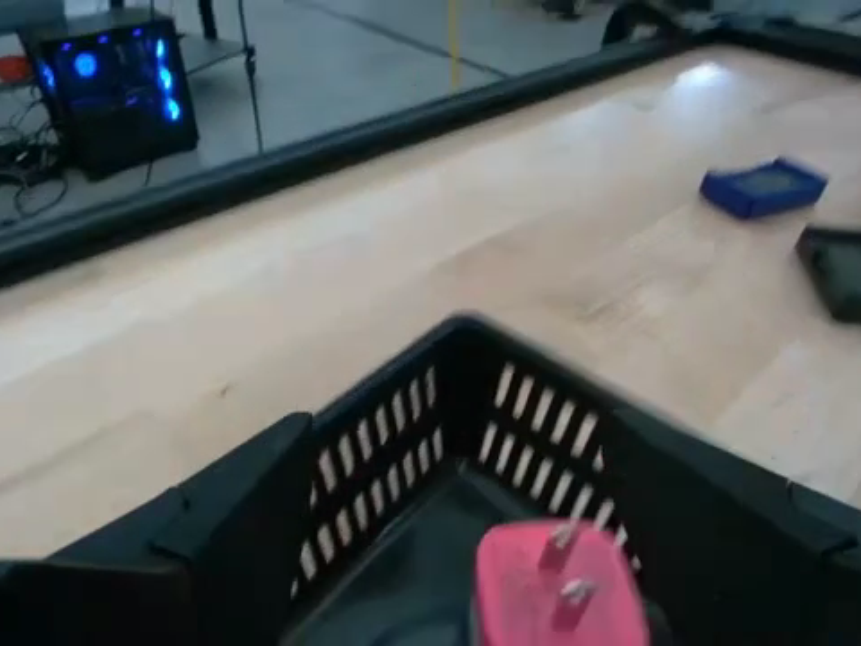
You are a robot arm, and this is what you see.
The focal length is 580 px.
range to the blue block seen at (779,187): 33 centimeters
the blue block seen at (779,187) actual length: 7 centimeters
